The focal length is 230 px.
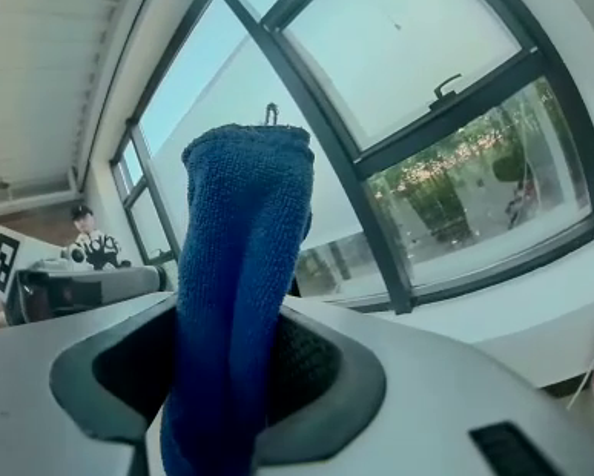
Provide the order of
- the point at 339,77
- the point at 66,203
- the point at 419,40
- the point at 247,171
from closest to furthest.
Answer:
the point at 247,171 < the point at 419,40 < the point at 339,77 < the point at 66,203

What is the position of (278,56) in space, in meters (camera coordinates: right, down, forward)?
(-0.036, -0.862, 0.911)

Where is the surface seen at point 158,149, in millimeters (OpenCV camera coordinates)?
(-1248, -790, 1755)

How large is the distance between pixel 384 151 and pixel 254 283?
101.7 centimetres

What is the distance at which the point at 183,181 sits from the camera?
5.656 ft

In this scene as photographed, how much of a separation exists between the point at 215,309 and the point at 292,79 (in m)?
1.140

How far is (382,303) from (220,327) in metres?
1.219

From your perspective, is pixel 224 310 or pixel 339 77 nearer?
pixel 224 310

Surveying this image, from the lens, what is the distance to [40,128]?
1282 millimetres

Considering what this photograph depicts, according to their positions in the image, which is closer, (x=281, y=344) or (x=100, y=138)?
(x=281, y=344)

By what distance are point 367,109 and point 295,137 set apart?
1.051 meters

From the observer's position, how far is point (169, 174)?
178.6 centimetres

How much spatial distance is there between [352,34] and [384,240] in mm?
908

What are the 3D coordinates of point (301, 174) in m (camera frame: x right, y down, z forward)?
(0.002, -0.023, 0.084)

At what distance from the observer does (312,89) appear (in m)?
0.952

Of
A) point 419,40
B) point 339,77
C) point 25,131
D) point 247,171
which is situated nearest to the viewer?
point 247,171

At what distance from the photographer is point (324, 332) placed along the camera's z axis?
79 mm

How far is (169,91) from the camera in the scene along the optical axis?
4.791 ft

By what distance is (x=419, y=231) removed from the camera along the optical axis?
1095mm

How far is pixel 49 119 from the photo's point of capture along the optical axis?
1284 mm

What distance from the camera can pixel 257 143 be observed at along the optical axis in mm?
78

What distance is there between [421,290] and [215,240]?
1.216m

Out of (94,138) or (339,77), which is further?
(94,138)
